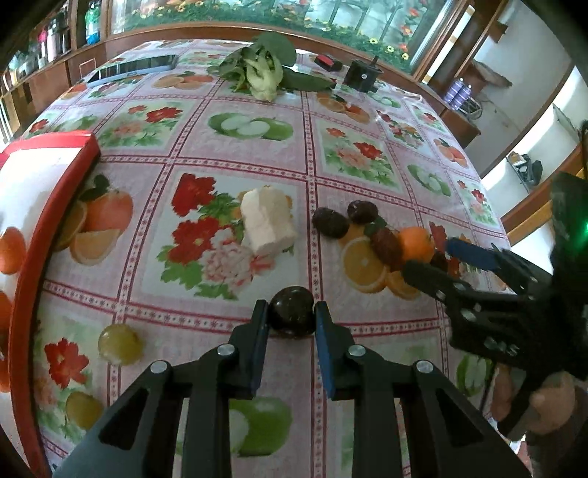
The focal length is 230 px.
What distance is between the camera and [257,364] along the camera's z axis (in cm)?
7.8

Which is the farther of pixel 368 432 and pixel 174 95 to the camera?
pixel 174 95

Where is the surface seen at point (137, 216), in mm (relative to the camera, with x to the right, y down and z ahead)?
(-106, -22, 128)

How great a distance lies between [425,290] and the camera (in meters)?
0.128

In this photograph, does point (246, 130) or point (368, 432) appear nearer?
point (368, 432)

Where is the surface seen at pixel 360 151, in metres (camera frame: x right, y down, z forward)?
(0.077, -0.108, 0.228)

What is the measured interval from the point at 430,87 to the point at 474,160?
55.3cm

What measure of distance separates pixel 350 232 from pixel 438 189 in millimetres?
184

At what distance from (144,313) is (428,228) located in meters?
0.253

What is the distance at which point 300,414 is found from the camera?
0.335ft

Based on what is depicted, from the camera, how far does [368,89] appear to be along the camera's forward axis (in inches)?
13.66

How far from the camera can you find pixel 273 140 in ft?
0.640

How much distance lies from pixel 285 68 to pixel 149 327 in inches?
14.82

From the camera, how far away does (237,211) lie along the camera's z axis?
0.495 ft

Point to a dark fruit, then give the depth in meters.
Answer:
(292,311), 0.111 meters

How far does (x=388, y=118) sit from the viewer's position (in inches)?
12.45

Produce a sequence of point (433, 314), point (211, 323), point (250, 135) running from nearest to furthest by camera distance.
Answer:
point (211, 323), point (433, 314), point (250, 135)

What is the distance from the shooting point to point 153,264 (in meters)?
0.119
